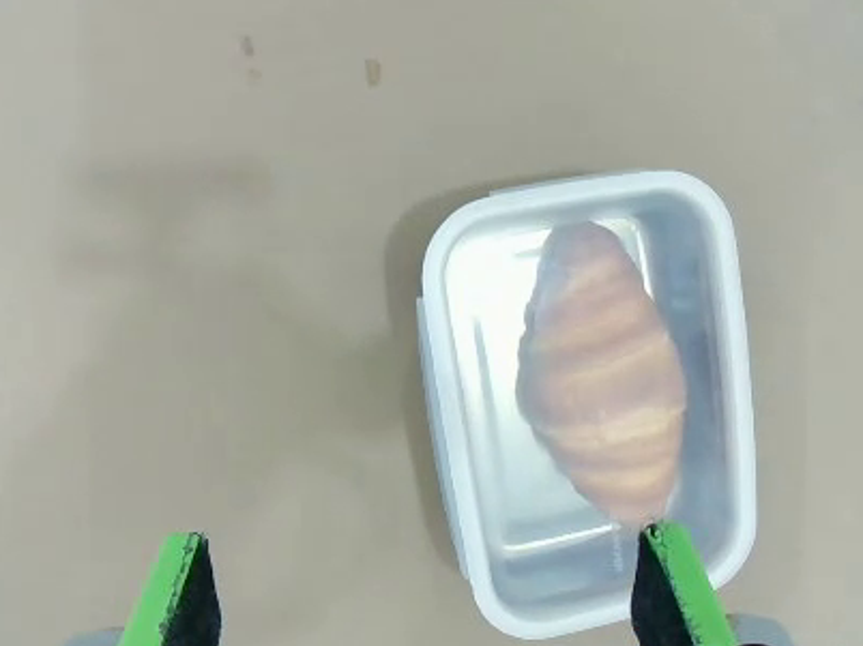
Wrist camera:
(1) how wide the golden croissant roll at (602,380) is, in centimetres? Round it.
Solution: Roughly 8 cm.
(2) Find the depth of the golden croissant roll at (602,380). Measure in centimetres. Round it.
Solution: Roughly 34 cm.
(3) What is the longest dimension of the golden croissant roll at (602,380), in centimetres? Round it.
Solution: Roughly 13 cm.
